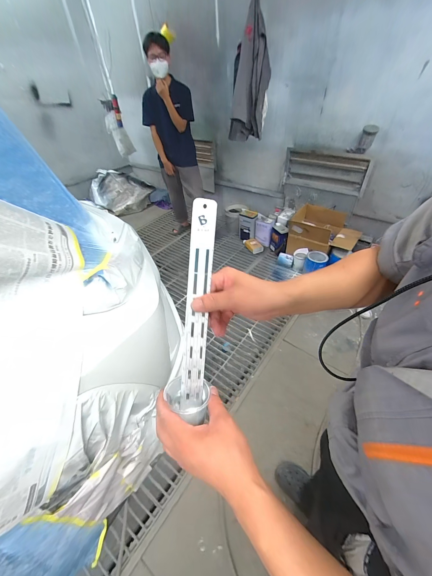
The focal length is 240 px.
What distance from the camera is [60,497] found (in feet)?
2.10

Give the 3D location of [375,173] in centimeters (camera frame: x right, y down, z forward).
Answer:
(110.8, -79.4, 165.0)

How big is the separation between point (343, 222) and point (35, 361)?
7.074 ft

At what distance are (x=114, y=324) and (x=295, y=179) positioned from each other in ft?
6.30

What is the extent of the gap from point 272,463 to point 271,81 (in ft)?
6.78

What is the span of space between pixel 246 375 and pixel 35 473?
1115 mm

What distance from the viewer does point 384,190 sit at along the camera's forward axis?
170.3 cm

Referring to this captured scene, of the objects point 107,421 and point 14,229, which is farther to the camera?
point 107,421

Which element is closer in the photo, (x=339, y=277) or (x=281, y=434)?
(x=339, y=277)

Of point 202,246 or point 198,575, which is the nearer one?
point 202,246

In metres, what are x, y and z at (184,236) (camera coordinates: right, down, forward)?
(-0.337, -0.554, 2.563)

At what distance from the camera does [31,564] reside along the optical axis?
65.4 cm

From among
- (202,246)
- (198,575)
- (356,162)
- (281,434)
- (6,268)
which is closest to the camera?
(202,246)

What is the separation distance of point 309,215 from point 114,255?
1.77 meters

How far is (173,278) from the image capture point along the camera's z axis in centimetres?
215.1

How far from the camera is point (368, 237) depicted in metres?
1.93

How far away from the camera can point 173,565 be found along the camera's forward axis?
90.5cm

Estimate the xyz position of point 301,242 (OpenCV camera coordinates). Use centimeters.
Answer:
(72.2, -38.0, 200.0)

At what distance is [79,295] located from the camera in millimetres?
617

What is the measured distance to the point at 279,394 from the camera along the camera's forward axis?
1372mm

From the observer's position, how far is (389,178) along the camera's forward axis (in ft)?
5.36

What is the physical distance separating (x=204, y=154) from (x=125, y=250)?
1.80 m

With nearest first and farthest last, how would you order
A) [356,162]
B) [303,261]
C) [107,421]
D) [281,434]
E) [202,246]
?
1. [202,246]
2. [107,421]
3. [281,434]
4. [356,162]
5. [303,261]
